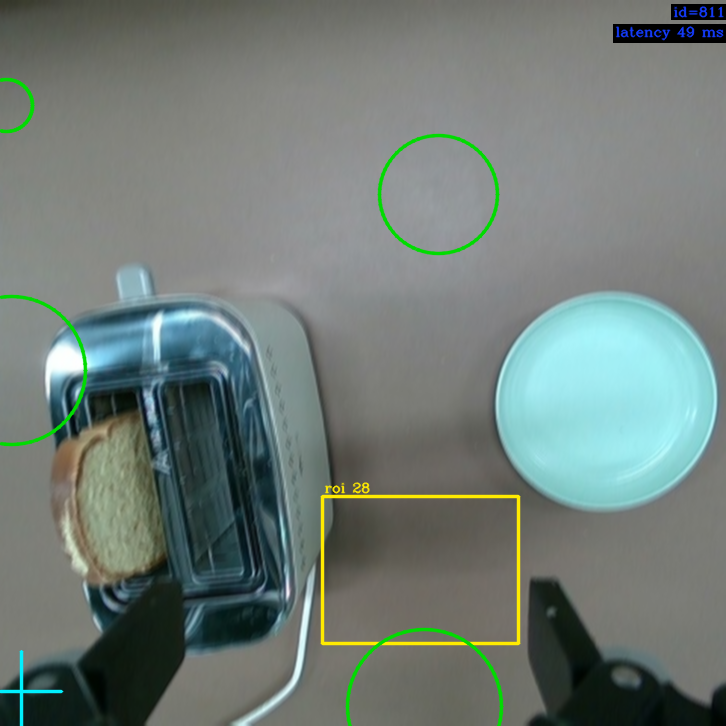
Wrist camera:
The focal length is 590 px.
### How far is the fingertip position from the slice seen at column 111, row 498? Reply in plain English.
The slice seen at column 111, row 498 sits 10.9 in from the gripper's fingertips.

